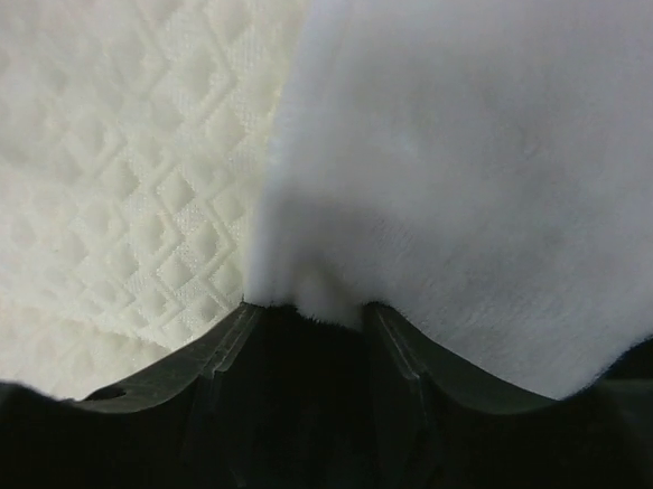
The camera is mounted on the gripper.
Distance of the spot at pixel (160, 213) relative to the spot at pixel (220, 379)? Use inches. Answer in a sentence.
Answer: The Euclidean distance from the spot at pixel (220, 379) to the spot at pixel (160, 213) measures 2.8 inches.
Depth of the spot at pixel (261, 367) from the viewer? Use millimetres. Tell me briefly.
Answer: The depth of the spot at pixel (261, 367) is 135 millimetres.
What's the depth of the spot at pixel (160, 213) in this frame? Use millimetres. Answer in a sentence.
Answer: Measured from the camera, the spot at pixel (160, 213) is 135 millimetres away.
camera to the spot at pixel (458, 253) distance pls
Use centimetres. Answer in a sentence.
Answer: The spot at pixel (458, 253) is at a depth of 12.9 centimetres.
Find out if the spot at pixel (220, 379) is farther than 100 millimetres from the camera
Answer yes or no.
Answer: No
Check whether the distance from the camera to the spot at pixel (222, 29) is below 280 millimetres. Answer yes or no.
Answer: Yes
